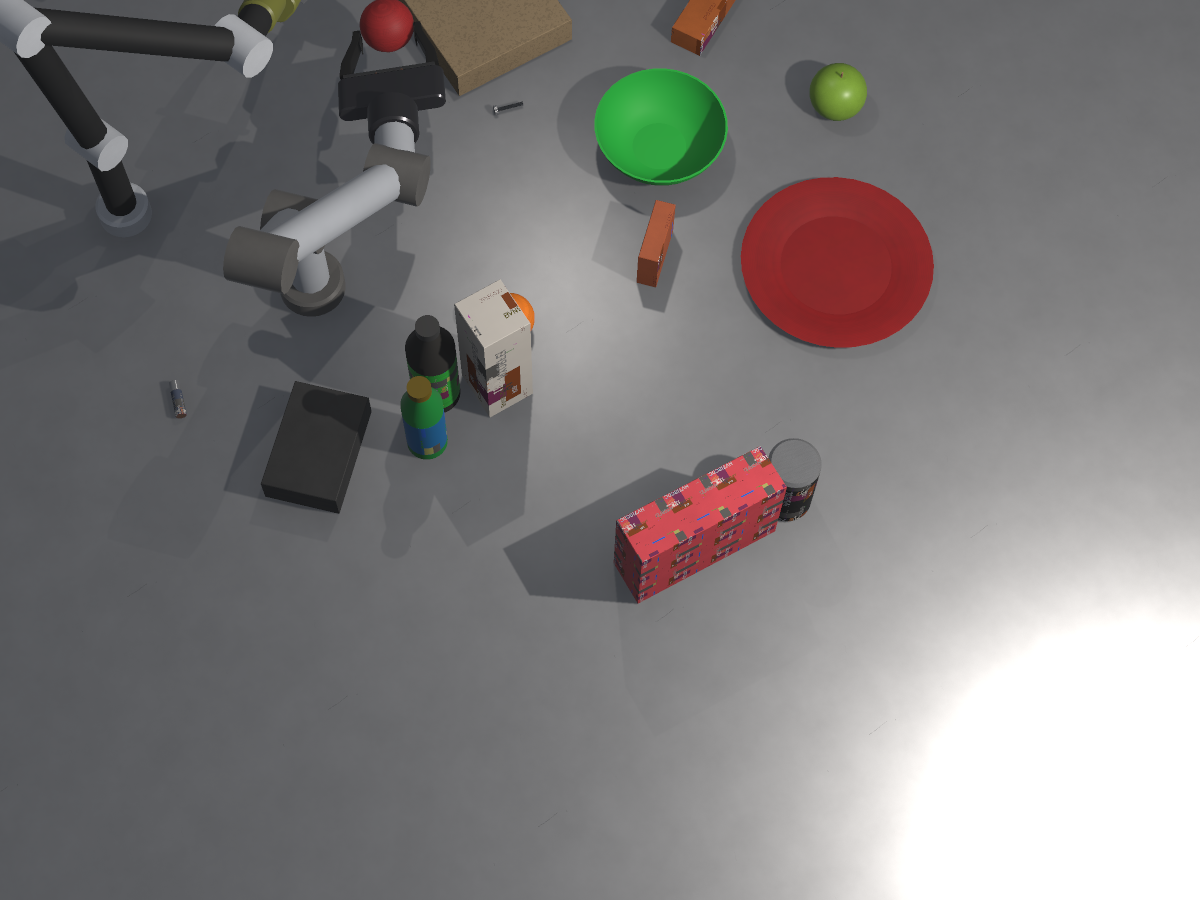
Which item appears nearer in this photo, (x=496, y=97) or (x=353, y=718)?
(x=353, y=718)

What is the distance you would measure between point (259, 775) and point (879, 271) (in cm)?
104.6

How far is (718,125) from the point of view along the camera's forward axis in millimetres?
2755

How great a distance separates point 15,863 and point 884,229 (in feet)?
4.52

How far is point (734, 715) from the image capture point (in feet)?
8.10

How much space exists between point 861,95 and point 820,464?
0.58m

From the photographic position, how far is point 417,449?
2.57 meters

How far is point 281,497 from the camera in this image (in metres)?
2.56

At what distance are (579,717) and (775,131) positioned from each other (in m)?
0.88

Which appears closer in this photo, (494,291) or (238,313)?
(494,291)

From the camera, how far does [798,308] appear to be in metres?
2.68

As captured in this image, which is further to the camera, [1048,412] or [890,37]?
[890,37]

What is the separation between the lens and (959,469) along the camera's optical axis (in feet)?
8.54

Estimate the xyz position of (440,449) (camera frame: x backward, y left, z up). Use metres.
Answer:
(-2.584, 0.204, 0.001)

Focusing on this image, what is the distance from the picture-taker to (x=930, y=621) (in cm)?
252.0

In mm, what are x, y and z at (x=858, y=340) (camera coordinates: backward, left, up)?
(-2656, -340, 144)

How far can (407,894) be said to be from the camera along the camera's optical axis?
7.798 ft
